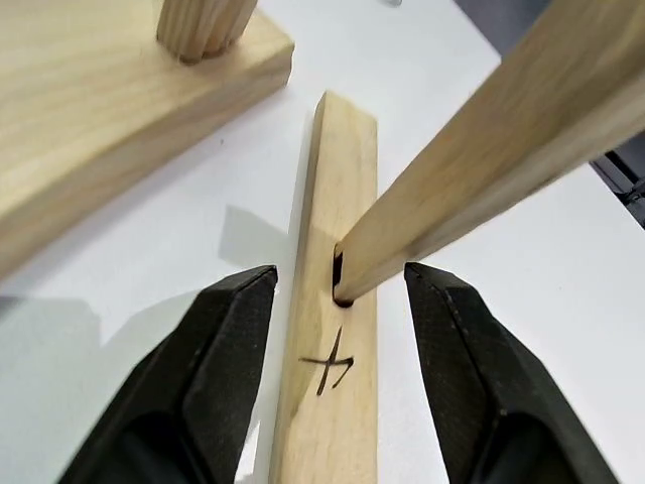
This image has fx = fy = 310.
Input: Say how far the surface at 11,260 is from the surface at 62,165. Answer in millimetres. No need to be exact. Leave out the unit.
Output: 37
Input: Compare the surface at 489,319 with the surface at 81,155: which one is closer to the camera?
Output: surface at 489,319
Input: In terms of distance to the camera, which is greater: the surface at 86,324 or the surface at 251,198?
Output: surface at 251,198
Input: From this vantage point, how far off is the surface at 257,196? Answer in millimetres. No need to be exact. Leave out the unit.
Output: 158
Input: distance camera the surface at 11,260
Answer in millimetres. No need to be exact. Leave out the unit.
Output: 103
